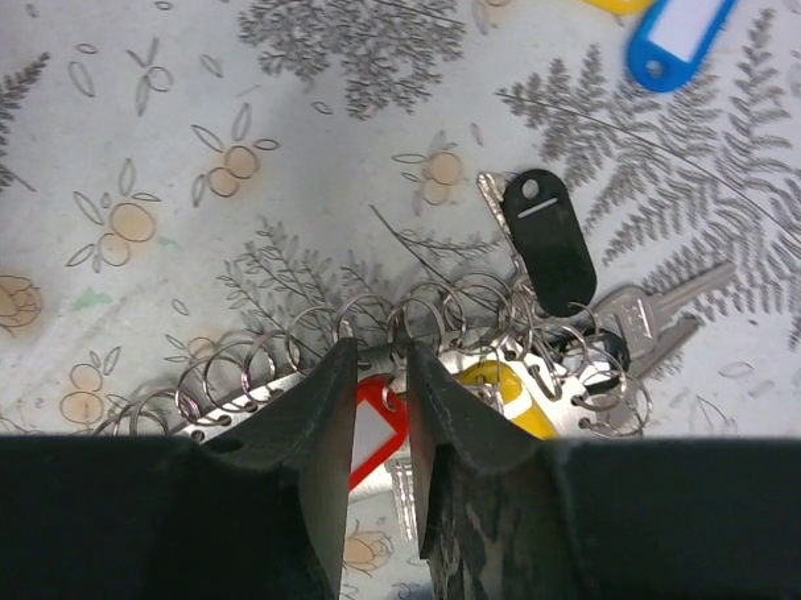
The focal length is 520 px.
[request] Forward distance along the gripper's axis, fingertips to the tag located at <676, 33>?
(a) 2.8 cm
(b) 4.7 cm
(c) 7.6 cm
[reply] (c) 7.6 cm
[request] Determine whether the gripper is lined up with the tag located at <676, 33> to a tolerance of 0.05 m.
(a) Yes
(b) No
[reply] (b) No
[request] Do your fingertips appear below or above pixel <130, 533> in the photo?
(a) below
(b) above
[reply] (b) above
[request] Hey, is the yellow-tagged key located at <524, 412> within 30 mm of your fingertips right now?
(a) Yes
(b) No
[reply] (b) No
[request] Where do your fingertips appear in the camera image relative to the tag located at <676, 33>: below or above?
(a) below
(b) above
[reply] (a) below
